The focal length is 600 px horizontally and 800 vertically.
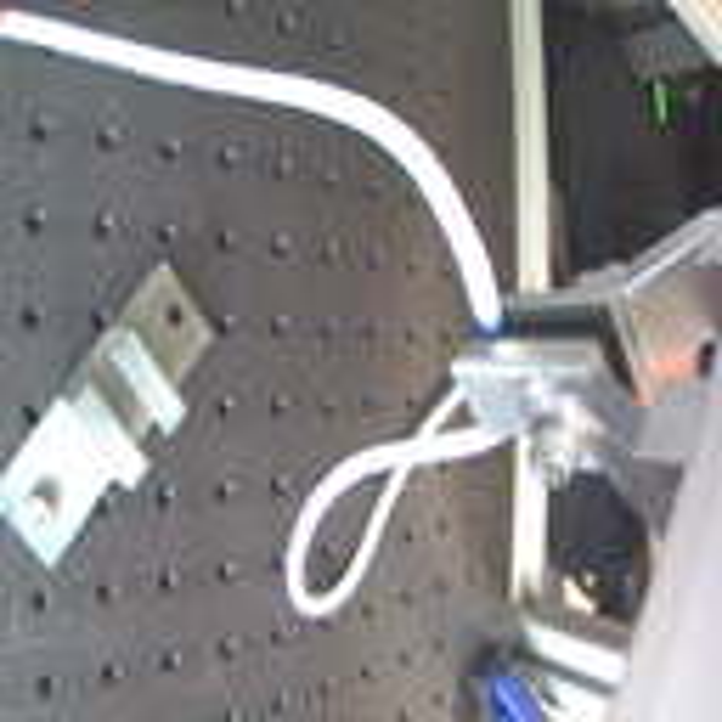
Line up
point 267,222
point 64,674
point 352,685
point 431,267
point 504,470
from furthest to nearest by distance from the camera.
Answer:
point 504,470 → point 431,267 → point 352,685 → point 267,222 → point 64,674

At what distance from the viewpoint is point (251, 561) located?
0.240 m

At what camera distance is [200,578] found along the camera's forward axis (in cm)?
22.6

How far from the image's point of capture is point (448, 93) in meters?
0.311

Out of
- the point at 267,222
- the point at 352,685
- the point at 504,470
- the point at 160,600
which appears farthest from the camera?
the point at 504,470

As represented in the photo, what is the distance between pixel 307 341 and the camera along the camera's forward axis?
0.256 m

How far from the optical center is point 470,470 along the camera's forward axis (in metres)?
0.325

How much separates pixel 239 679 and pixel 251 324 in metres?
0.112

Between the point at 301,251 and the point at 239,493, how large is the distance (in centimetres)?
8.1

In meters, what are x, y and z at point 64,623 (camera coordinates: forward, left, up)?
(0.193, 0.105, -0.070)

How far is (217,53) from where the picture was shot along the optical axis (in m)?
0.227

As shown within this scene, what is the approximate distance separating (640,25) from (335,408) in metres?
1.382

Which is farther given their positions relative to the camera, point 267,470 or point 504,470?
point 504,470

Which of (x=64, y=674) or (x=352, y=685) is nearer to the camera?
(x=64, y=674)

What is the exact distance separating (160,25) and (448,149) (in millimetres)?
162

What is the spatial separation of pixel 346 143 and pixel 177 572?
15.8 centimetres

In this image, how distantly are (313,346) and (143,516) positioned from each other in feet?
0.295

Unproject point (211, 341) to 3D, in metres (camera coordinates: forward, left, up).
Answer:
(0.228, 0.057, 0.007)

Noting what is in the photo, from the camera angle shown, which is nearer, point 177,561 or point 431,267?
point 177,561

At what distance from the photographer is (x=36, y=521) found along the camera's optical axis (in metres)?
0.181

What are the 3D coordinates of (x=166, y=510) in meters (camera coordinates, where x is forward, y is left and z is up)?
(0.217, 0.072, -0.041)

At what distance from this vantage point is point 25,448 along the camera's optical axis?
0.598 ft

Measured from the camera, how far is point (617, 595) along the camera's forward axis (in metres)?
0.529
